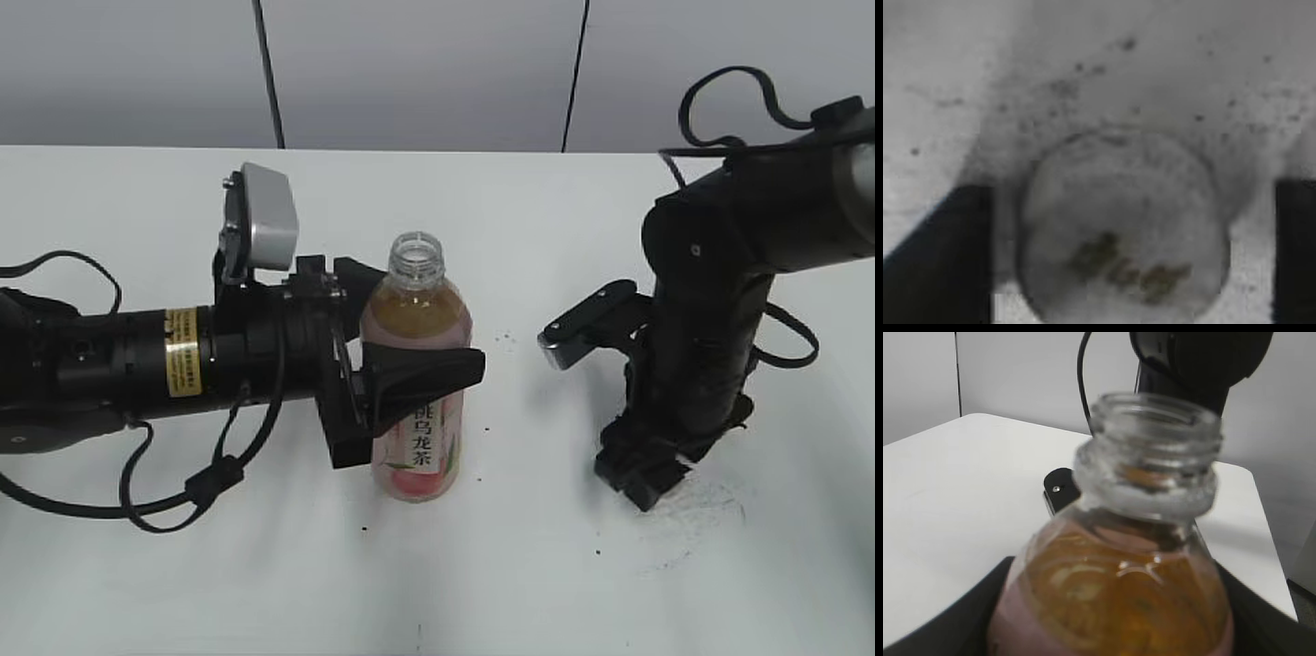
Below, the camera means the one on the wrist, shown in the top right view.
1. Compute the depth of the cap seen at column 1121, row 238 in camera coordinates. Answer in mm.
Somewhere near 105 millimetres.
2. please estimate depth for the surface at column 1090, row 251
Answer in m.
0.106 metres.
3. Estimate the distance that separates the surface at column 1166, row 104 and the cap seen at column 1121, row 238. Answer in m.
About 0.018 metres, straight-line.
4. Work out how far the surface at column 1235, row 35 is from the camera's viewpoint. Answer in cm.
That's 10.2 centimetres.
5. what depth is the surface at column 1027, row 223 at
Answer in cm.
10.7 centimetres.
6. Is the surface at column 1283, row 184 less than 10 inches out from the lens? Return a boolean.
true
